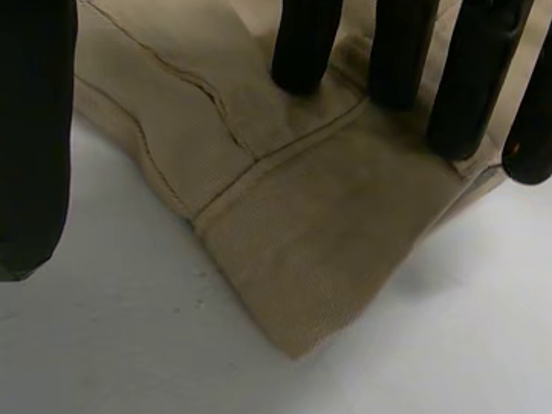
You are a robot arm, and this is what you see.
Query: What's the depth of pixel (66, 280) in this frame?
Result: 12.4 cm
Query: Identify the one closer to the camera: pixel (101, 387) or pixel (480, 336).
Result: pixel (101, 387)
Query: Who's farther from the camera here, pixel (217, 255) or pixel (549, 245)?
Result: pixel (549, 245)
Query: If I drew a straight line from pixel (549, 245) to pixel (320, 312), how long would it be?
Result: 14.9 cm
Query: Tell me the distance from the camera to pixel (320, 312).
Result: 14.2 cm
Query: How far are pixel (66, 280) and pixel (101, 387) from each other?
Result: 2.3 cm
